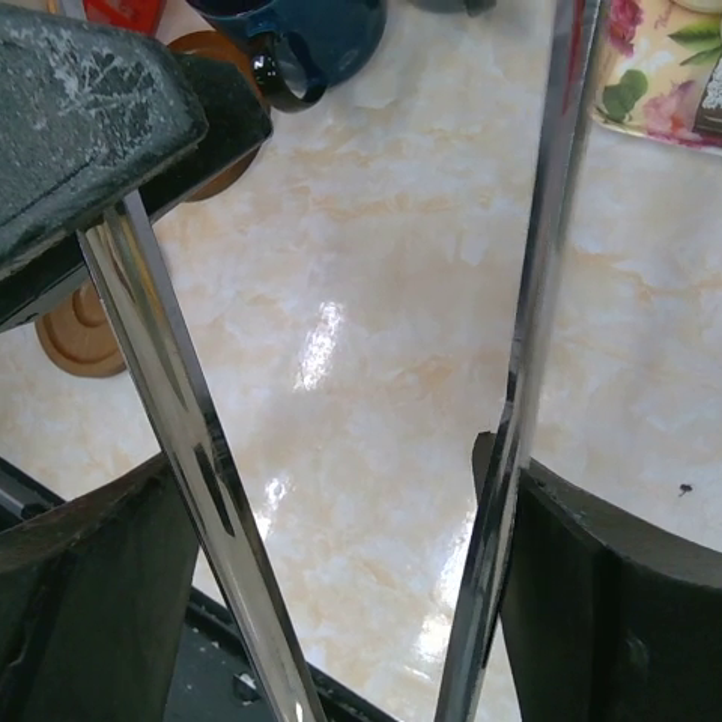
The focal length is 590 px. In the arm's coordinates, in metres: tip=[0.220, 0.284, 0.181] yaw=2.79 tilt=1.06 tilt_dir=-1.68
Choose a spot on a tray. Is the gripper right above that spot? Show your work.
Tray: at (661, 51)
Going straight down, the gripper lands at: (343, 445)
Error right in the image ≈ 0.097 m
Error up in the image ≈ 0.188 m
Image right, in the arm's axes = (cos(yaw), sin(yaw)) = (cos(2.79), sin(2.79)) = (-0.939, 0.344)
Image up, in the arm's axes = (-sin(yaw), cos(yaw)) = (-0.344, -0.939)
Move = error right × image right + error up × image up = 0.097 × (-0.939, 0.344) + 0.188 × (-0.344, -0.939) = (-0.156, -0.143) m
Goal = tip + move = (0.220, 0.284) + (-0.156, -0.143) = (0.064, 0.141) m
Distance to move = √((-0.156)² + (-0.143)²) = 0.212 m
Lined up (within 0.02 m)? 0.212 ≥ 0.02, so no
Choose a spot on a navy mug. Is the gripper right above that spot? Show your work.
Navy mug: at (316, 44)
Going straight down, the gripper lands at: (343, 445)
Error right in the image ≈ -0.065 m
Error up in the image ≈ 0.207 m
Image right, in the arm's axes = (cos(yaw), sin(yaw)) = (cos(2.79), sin(2.79)) = (-0.939, 0.344)
Image up, in the arm's axes = (-sin(yaw), cos(yaw)) = (-0.344, -0.939)
Move = error right × image right + error up × image up = -0.065 × (-0.939, 0.344) + 0.207 × (-0.344, -0.939) = (-0.010, -0.217) m
Goal = tip + move = (0.220, 0.284) + (-0.010, -0.217) = (0.210, 0.067) m
Distance to move = √((-0.010)² + (-0.217)²) = 0.217 m
Lined up (within 0.02 m)? 0.217 ≥ 0.02, so no
